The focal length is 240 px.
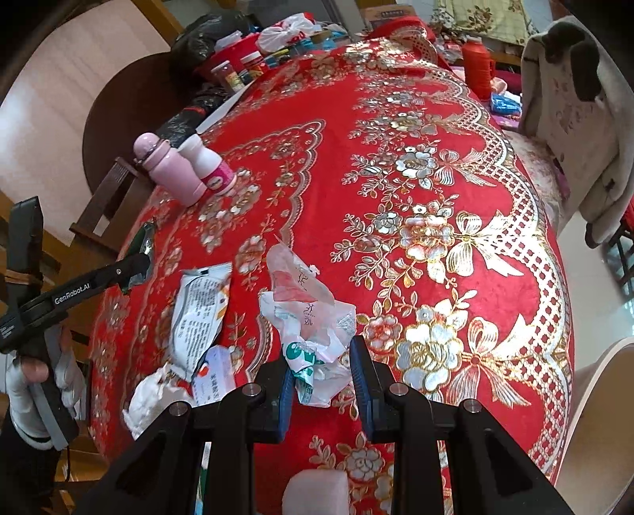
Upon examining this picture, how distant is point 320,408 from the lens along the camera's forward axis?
0.557 ft

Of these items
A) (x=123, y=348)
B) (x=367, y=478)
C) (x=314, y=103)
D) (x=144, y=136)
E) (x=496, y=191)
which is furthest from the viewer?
(x=314, y=103)

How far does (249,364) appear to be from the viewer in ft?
0.69

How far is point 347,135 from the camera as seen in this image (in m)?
0.31

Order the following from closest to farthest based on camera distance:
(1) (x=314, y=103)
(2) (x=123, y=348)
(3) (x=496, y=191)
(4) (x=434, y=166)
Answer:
(3) (x=496, y=191)
(4) (x=434, y=166)
(2) (x=123, y=348)
(1) (x=314, y=103)

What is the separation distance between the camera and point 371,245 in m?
0.21

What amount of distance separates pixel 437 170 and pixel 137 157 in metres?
0.44

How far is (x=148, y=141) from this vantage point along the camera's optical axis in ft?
0.90

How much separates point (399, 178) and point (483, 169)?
10.1 cm

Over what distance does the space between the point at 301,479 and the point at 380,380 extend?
0.362ft

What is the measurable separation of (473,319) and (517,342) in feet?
0.14

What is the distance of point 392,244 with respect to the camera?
0.683ft

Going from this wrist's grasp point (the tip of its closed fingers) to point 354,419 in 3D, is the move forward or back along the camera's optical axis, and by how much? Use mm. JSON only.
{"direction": "forward", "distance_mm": 28}

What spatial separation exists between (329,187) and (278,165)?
118 millimetres

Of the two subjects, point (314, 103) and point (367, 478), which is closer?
point (367, 478)

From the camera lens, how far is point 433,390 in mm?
145

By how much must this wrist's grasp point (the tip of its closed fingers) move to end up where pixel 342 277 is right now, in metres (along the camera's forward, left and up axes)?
(0.083, -0.019, 0.040)

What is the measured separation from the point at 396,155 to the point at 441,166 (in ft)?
0.19

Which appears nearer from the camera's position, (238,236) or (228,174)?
(238,236)

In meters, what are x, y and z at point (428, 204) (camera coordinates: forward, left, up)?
(0.210, -0.106, 0.074)

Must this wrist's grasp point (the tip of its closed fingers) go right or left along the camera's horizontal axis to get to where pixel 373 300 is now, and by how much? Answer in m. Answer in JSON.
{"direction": "right", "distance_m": 0.042}

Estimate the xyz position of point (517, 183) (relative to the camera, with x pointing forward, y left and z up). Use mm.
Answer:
(180, -211, 105)

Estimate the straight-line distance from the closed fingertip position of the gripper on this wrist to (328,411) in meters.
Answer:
0.07

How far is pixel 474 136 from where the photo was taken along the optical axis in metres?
0.23

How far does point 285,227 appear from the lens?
10.47 inches

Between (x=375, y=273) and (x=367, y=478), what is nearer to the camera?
(x=367, y=478)

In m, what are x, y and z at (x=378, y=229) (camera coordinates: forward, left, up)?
(0.220, -0.055, 0.048)
